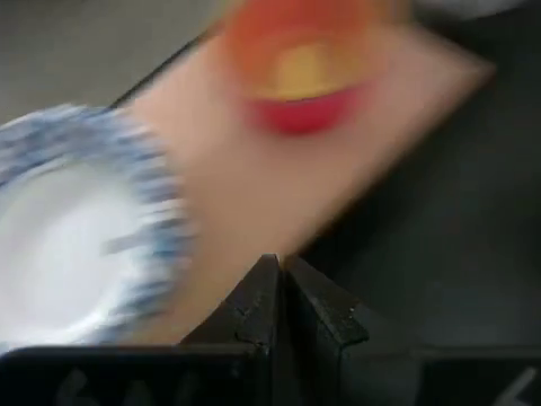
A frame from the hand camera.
am i right that the point at (94, 150) is further from camera than the point at (402, 201)
Return a boolean.
false
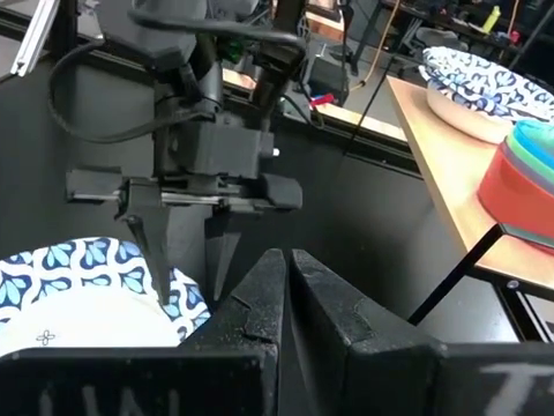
am i right that the point at (386, 398) is further from camera than the point at (423, 309)
Return a boolean.
false
